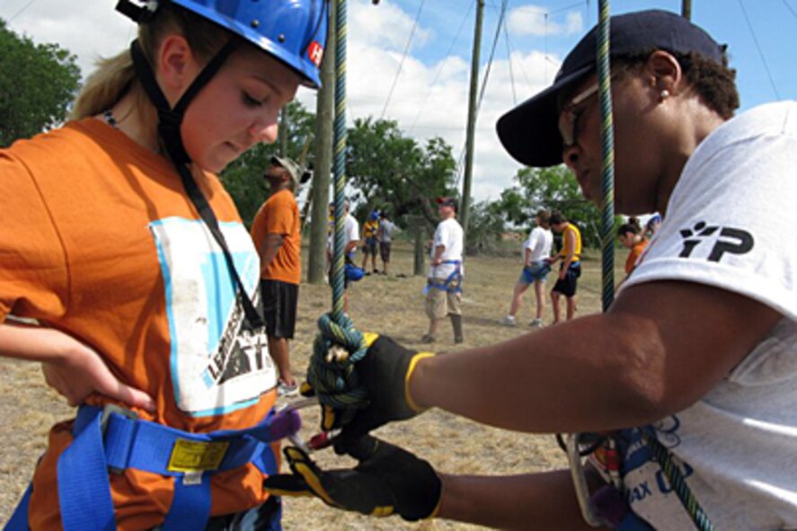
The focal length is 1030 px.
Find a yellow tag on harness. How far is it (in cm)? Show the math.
Location: (196, 455)
Opposite edges: (169, 459), (226, 450)
Span in pixels = sqrt((226 - 169)**2 + (459 - 450)**2) = 58 px
Real span ~ 6.9 cm
Distance from the camera = focal length * real span / span in pixels = 1030 * 6.9 / 58 = 122.5 cm
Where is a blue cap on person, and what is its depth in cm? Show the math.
Location: (579, 64)
Opposite edges: (501, 143), (683, 17)
Span in pixels = sqrt((683 - 501)**2 + (143 - 17)**2) = 221 px
Real span ~ 26.2 cm
Distance from the camera = focal length * real span / span in pixels = 1030 * 26.2 / 221 = 122.1 cm
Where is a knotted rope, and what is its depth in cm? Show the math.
Location: (338, 364)
Opposite edges: (329, 314), (340, 409)
Span in pixels = sqrt((340 - 329)**2 + (409 - 314)**2) = 96 px
Real span ~ 10.3 cm
Distance from the camera = focal length * real span / span in pixels = 1030 * 10.3 / 96 = 110.5 cm
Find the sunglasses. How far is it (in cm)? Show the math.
Location: (577, 111)
Opposite edges: (562, 139), (621, 68)
Span in pixels = sqrt((621 - 562)**2 + (139 - 68)**2) = 92 px
Real span ~ 11.3 cm
Distance from the camera = focal length * real span / span in pixels = 1030 * 11.3 / 92 = 126.5 cm
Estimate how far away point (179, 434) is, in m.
1.196
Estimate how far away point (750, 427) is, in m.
1.025
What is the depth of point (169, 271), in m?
1.204
